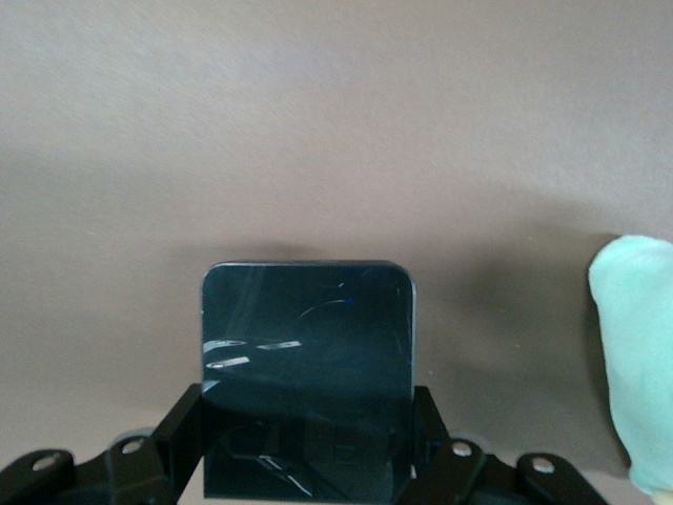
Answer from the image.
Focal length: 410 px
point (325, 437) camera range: 5.6 inches
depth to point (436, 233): 7.6 inches
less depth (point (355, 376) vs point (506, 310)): point (355, 376)
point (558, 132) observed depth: 7.4 inches
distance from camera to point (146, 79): 7.0 inches
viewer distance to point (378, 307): 5.6 inches
